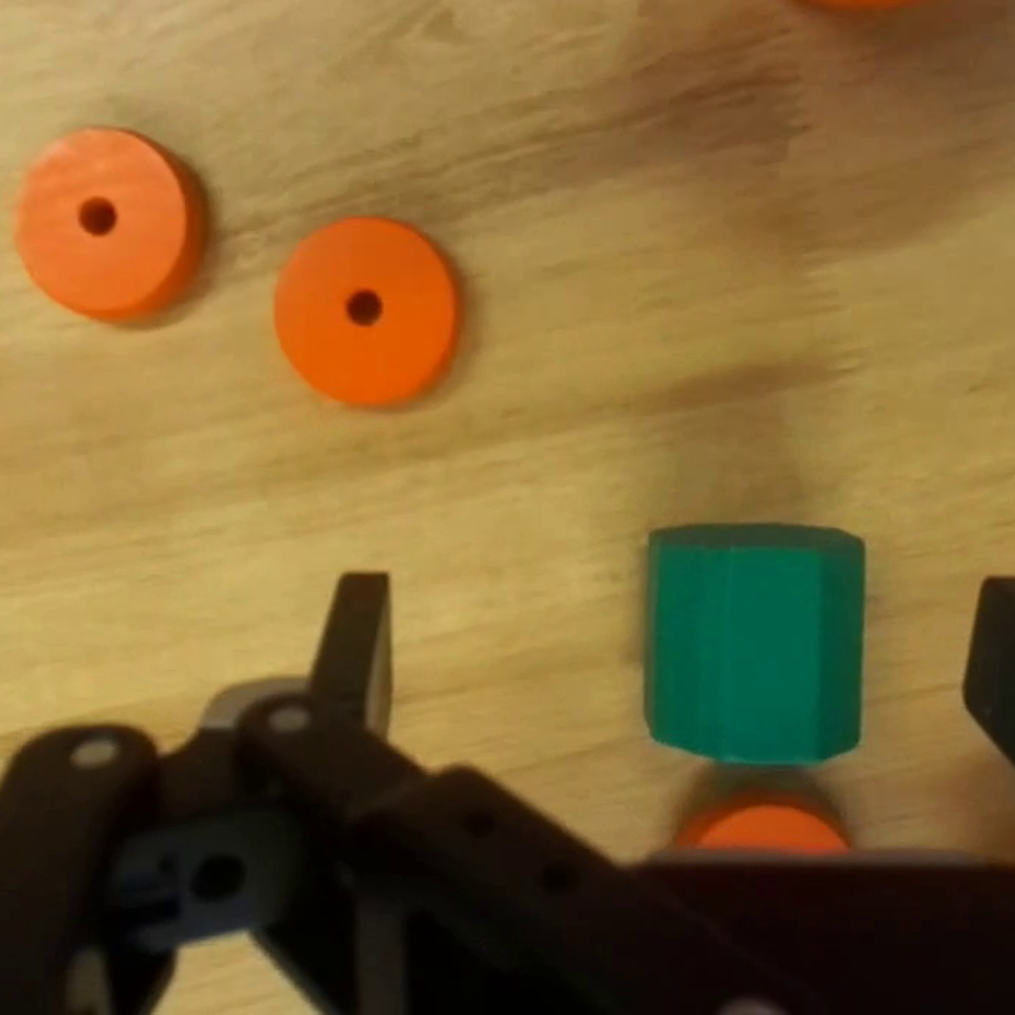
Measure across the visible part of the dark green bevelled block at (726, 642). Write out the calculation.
True size ≈ 3.7 cm
Edges: (646, 641), (863, 646)
Size in pixels = sqrt((863 - 646)^2 + (646 - 641)^2) = 217 px
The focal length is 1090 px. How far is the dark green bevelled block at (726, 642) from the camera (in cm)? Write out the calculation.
Depth = focal length * true size / size in pixels = 1090 * 3.7 / 217 = 18.6 cm
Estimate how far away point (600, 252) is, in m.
0.22
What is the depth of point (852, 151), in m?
0.21
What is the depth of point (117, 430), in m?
0.23
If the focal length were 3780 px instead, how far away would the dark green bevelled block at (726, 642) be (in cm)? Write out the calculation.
Depth = focal length * true size / size in pixels = 3780 * 3.7 / 217 = 64.5 cm
